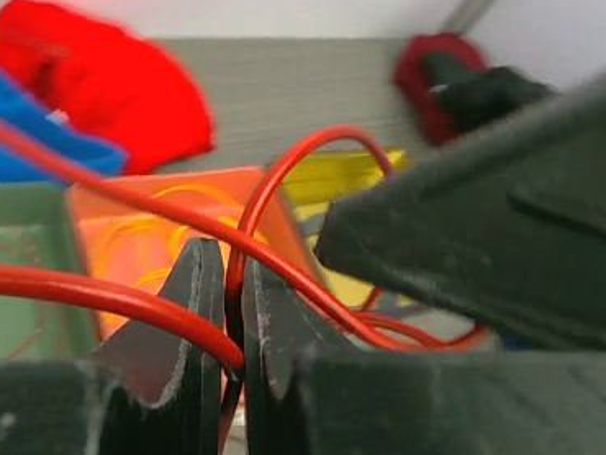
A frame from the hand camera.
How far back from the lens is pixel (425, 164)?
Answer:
Depth: 12.0 cm.
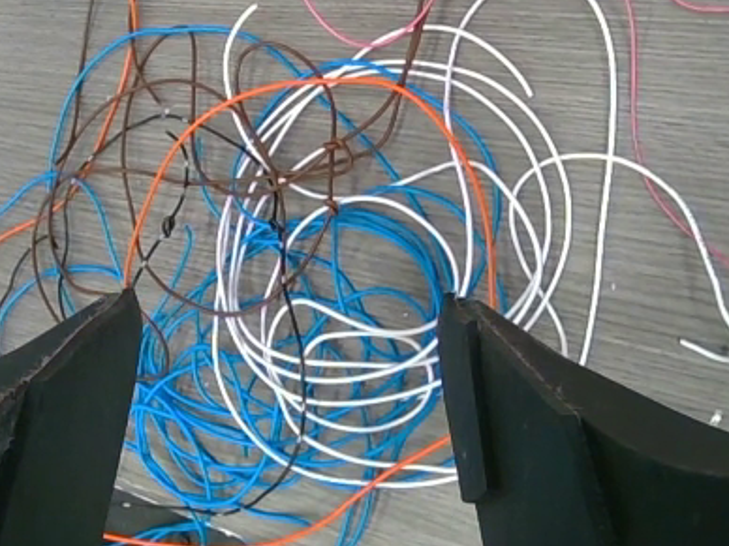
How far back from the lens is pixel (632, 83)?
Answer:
Depth: 26.6 cm.
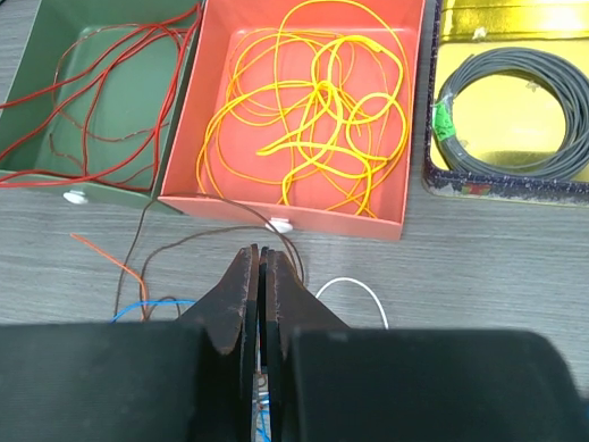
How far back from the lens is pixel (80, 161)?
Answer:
Depth: 43.8 cm.
